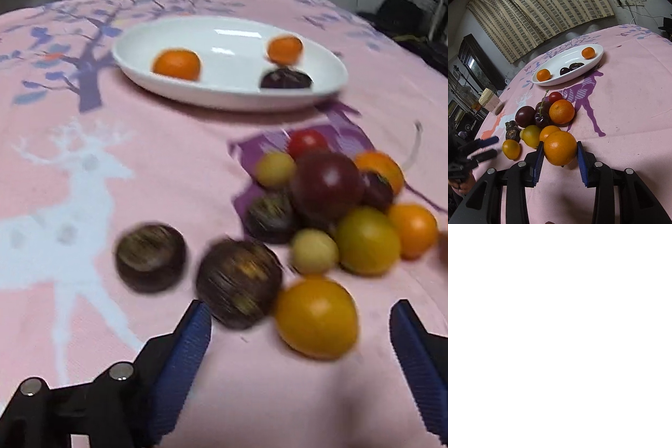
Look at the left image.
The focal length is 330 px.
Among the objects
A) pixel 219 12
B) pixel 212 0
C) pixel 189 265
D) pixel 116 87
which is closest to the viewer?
pixel 189 265

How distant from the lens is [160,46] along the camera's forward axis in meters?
0.36

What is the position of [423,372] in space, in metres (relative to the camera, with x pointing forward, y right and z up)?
(0.072, 0.052, -0.041)

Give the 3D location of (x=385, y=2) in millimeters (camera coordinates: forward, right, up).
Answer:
(1032, 610, 933)

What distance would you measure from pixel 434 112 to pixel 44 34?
57.8 centimetres

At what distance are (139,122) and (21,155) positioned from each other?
0.338 feet

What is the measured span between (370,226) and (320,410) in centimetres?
9.8

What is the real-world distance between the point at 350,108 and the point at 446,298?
0.753 ft

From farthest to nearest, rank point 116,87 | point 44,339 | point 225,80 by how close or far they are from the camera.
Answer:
1. point 225,80
2. point 116,87
3. point 44,339

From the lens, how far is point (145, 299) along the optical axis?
0.16m

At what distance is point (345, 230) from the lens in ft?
0.55

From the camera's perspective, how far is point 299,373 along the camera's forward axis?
0.460ft

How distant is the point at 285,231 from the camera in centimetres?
18.4

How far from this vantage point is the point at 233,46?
38.9 centimetres

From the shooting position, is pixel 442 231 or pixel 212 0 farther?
pixel 212 0

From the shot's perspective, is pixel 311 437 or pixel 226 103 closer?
pixel 311 437

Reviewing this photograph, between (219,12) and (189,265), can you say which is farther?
(219,12)

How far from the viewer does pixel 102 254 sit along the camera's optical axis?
17.8 centimetres

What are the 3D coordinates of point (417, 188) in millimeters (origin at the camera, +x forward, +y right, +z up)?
(242, 160, 31)

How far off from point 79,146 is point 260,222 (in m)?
0.16

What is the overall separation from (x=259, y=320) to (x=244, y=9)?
0.62 m

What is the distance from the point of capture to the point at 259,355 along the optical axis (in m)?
0.15

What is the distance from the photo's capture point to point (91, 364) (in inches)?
5.36
